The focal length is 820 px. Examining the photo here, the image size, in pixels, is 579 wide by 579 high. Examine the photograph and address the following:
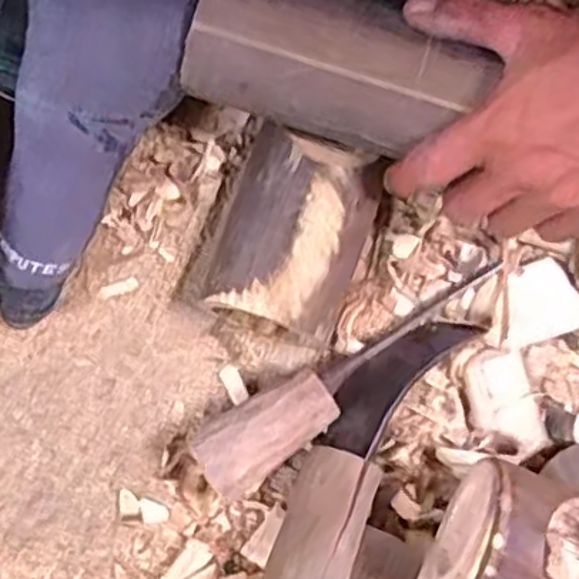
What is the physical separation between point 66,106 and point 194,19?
79 mm

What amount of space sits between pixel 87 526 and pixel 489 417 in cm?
23.8

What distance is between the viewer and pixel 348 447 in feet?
1.489

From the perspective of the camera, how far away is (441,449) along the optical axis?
0.478m

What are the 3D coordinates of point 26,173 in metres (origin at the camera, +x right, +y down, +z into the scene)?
(-0.140, -0.062, 0.432)

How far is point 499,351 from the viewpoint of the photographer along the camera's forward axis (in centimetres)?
48.6

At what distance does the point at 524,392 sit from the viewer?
47.7cm

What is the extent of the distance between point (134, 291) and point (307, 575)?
0.636 feet

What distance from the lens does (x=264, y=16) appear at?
424 mm

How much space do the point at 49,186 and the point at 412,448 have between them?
0.247m

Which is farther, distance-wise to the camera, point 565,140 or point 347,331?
point 347,331

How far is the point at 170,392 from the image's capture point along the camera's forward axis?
481mm

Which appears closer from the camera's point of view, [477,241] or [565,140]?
[565,140]

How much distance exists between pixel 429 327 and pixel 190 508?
0.564 feet

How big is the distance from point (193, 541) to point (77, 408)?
10.2 cm

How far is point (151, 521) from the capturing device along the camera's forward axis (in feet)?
1.525

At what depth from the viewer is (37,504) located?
46.3 centimetres

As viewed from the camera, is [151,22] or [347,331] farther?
[347,331]

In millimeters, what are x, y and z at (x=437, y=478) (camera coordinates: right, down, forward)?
(83, 107, 470)

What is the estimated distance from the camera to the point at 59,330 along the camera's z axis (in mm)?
486

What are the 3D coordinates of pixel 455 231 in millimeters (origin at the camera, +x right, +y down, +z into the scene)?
(97, -34, 493)
